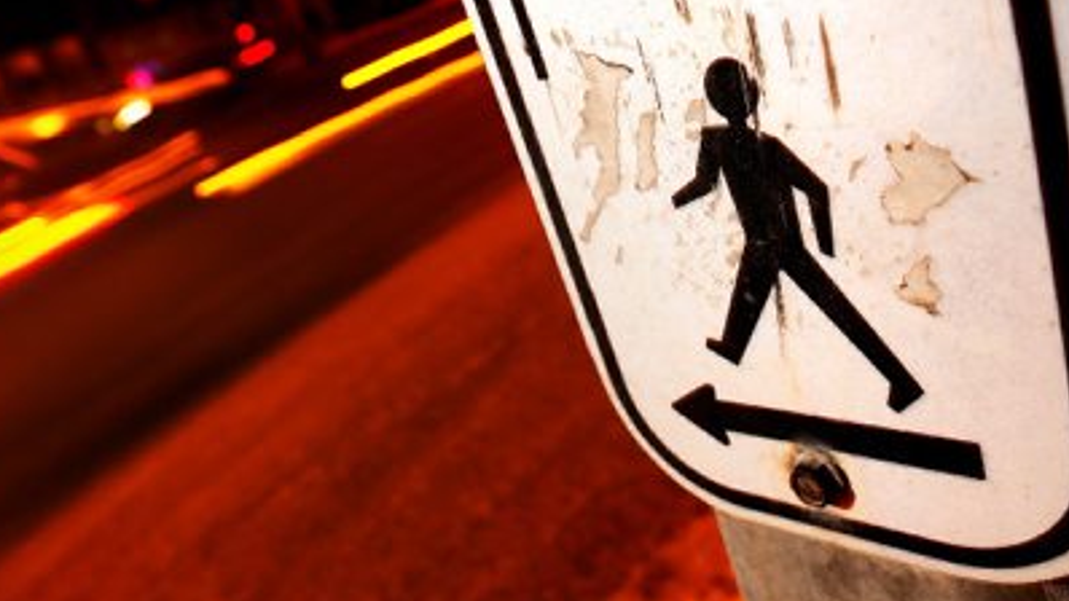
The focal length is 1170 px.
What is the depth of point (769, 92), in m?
0.195
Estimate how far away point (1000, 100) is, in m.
0.185
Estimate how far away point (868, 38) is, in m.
0.189
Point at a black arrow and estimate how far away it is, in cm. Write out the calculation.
Location: (831, 433)
Edges: (675, 403), (981, 462)
Size in the image = sqrt((981 - 675)^2 + (462 - 403)^2) = 312 px
True size ≈ 5.4 cm
Distance = focal length * true size / size in the image = 1170 * 5.4 / 312 = 20.2 cm
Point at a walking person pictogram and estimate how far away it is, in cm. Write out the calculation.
Location: (774, 226)
Edges: (705, 73), (893, 409)
Size in the image = sqrt((893 - 705)^2 + (409 - 73)^2) = 385 px
True size ≈ 6.6 cm
Distance = focal length * true size / size in the image = 1170 * 6.6 / 385 = 20.1 cm
